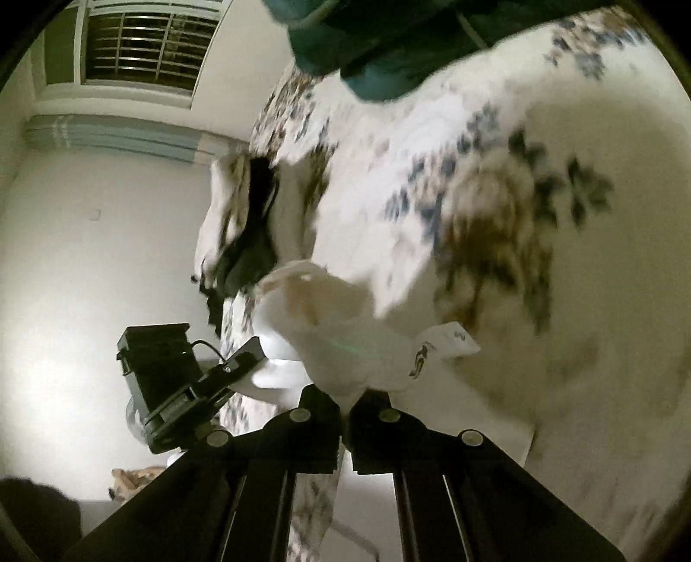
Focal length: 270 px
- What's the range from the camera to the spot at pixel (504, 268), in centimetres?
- Around 17.6 cm
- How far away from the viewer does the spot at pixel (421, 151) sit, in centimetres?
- Around 25.0 cm
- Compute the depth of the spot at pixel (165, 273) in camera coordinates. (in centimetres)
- Around 172.2 cm
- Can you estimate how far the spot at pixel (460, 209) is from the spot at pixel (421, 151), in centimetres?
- Around 8.8 cm
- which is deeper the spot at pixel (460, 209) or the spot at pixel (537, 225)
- The spot at pixel (460, 209)
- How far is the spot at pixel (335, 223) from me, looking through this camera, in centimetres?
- Around 37.3 cm
